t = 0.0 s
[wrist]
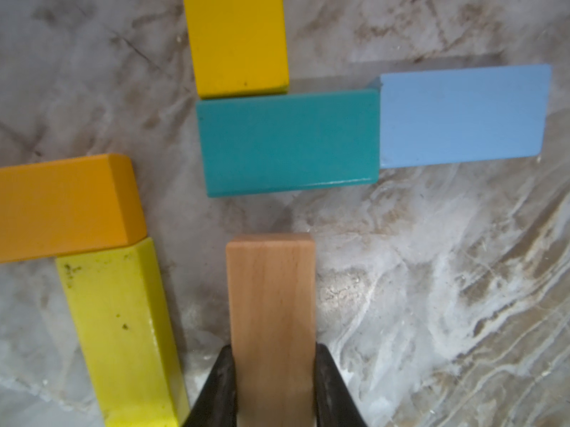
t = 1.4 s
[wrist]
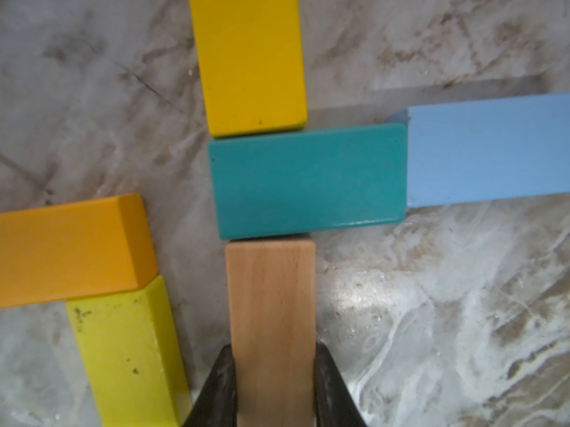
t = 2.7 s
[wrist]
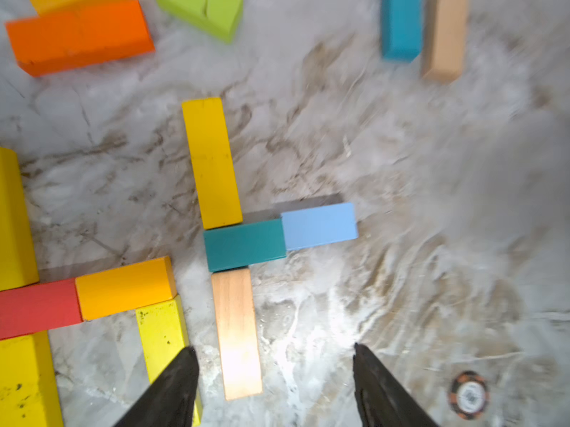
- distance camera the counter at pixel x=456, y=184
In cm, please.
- Approx. 23.4cm.
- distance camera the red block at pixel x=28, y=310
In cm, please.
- Approx. 15.1cm.
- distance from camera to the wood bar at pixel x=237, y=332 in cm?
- Approx. 17.6cm.
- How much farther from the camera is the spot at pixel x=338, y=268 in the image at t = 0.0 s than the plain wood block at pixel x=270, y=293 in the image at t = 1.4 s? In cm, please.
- 2.6cm.
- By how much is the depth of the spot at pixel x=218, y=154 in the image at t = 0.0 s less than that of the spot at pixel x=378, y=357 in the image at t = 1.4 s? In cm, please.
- 2.4cm.
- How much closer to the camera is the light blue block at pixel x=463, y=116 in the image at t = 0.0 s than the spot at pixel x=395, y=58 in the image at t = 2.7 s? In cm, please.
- 13.8cm.
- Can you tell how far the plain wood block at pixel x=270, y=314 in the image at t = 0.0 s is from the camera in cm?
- Approx. 7.9cm.
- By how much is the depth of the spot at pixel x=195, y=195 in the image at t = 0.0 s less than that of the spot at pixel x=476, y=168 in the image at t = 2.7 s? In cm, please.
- 14.5cm.
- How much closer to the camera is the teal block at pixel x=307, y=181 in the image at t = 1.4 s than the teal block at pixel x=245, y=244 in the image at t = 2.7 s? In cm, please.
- 10.5cm.
